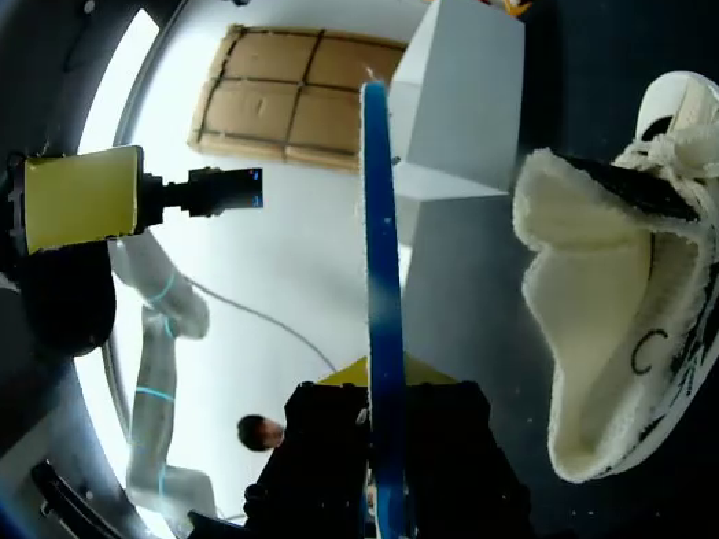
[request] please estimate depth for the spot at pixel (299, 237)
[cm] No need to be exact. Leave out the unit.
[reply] 153
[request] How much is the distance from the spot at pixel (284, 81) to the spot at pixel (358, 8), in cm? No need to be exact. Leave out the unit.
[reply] 70
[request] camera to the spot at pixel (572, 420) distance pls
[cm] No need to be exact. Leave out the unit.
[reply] 13
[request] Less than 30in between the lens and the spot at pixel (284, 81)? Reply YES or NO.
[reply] NO
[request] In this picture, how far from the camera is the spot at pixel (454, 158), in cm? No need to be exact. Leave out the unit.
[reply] 30
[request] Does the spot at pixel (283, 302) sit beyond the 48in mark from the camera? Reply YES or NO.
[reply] YES
